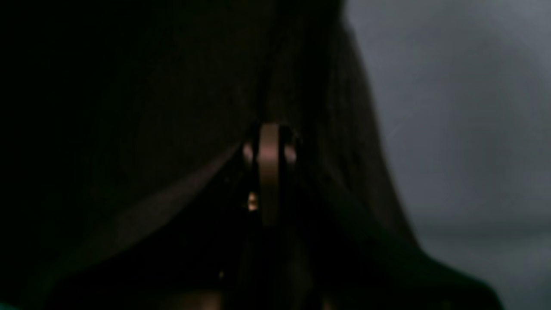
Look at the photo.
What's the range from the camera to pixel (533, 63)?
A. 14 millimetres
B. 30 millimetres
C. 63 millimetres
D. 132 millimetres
D
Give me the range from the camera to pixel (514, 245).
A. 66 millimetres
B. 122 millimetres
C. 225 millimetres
B
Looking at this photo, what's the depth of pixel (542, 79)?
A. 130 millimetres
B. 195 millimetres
A
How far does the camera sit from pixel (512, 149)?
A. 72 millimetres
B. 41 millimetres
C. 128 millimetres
C
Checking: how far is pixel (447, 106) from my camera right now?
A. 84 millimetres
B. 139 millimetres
B
